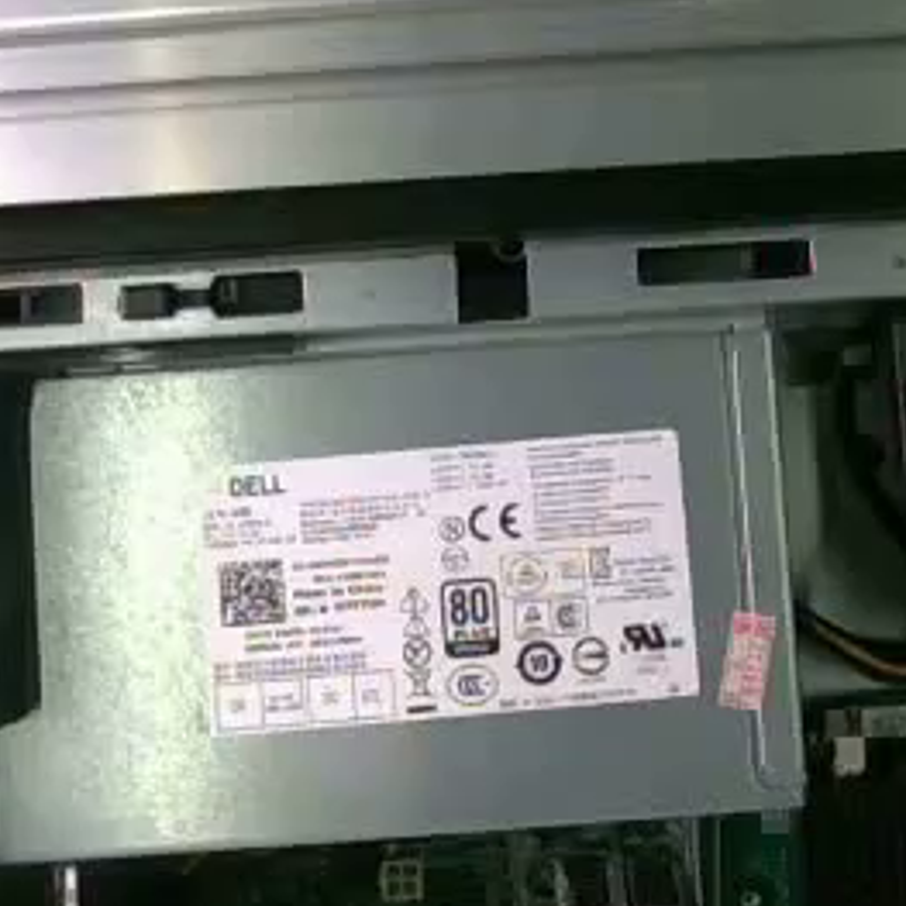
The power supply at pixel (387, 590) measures 0.08 m across.
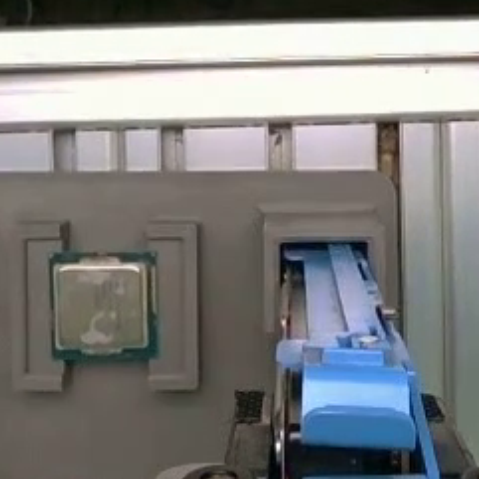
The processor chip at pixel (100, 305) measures 0.04 m across.
